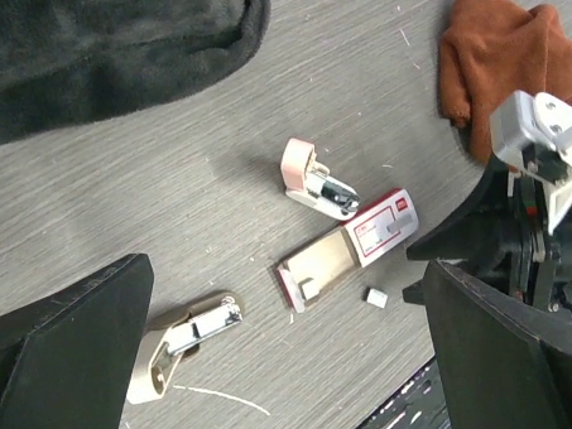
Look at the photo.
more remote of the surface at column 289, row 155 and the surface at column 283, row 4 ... surface at column 283, row 4
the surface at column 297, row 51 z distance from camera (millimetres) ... 376
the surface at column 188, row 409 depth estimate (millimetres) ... 342
